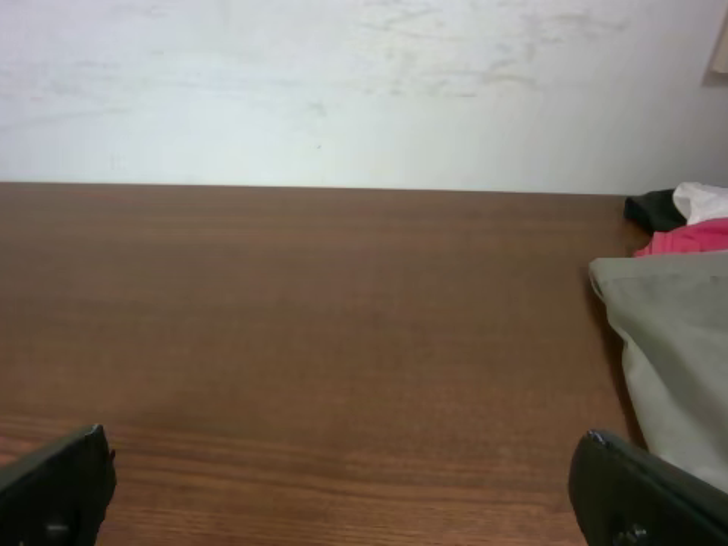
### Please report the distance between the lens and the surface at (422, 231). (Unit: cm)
53.1

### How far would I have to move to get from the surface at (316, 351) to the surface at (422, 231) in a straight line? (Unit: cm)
22.1

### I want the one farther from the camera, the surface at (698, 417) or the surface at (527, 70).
surface at (527, 70)

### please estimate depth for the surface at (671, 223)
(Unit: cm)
52.3

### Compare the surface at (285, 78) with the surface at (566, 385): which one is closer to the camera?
surface at (566, 385)

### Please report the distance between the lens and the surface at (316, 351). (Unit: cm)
36.1

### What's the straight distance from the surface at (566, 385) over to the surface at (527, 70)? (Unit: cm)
38.3

